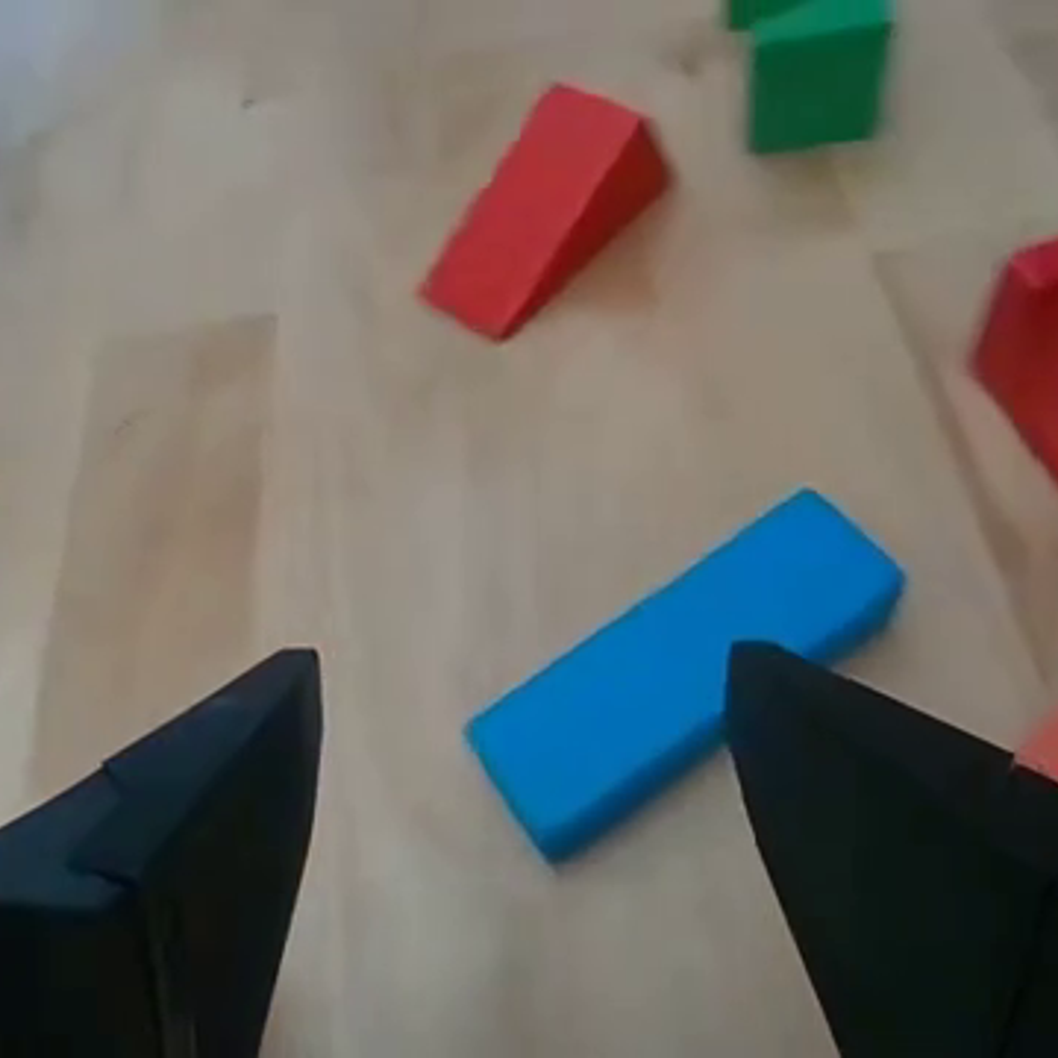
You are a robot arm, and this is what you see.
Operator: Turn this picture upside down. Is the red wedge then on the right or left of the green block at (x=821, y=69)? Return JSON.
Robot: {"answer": "right"}
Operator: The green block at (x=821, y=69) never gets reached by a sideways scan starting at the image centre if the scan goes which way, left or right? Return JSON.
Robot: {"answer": "left"}
